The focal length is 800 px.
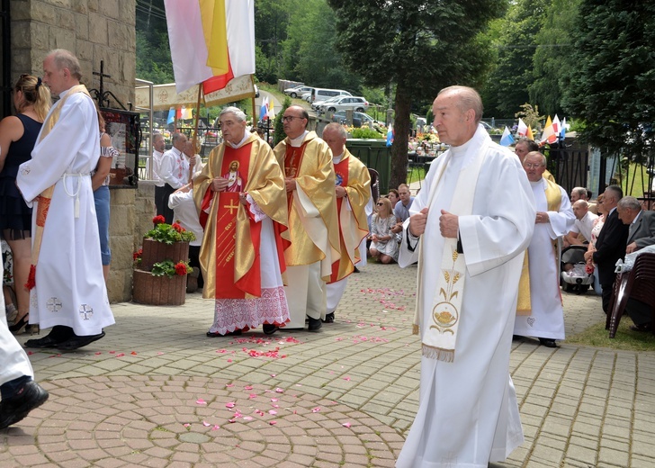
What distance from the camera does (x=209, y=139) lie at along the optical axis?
28.6m

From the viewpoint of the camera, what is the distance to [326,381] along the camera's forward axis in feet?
18.2

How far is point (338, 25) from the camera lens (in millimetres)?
24531

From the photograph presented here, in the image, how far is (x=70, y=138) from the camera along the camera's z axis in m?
5.79

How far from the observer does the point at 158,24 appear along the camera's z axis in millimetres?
63625

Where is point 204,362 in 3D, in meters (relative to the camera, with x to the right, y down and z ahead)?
(-0.91, 0.95, 5.88)

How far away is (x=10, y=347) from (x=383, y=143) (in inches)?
1032

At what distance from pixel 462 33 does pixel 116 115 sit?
1746 centimetres

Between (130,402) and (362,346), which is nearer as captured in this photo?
(130,402)

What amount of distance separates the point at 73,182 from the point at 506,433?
3.59m

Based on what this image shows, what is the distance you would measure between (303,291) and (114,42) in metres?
3.40

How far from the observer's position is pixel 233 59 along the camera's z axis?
8.24m

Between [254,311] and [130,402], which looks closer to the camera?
[130,402]

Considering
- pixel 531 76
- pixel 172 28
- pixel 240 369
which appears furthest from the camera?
pixel 531 76

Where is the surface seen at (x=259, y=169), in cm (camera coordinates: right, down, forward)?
(-61, -58, 720)

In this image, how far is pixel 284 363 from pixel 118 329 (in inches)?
75.8

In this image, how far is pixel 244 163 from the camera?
7.27m

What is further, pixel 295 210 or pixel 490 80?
pixel 490 80

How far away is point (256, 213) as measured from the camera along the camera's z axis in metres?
7.05

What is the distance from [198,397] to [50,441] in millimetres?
1096

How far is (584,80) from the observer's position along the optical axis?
10.4m

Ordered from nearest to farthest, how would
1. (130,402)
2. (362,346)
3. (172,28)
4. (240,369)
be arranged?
(130,402) → (240,369) → (362,346) → (172,28)

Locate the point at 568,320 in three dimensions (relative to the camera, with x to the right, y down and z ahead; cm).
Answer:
(300, 108, 992)
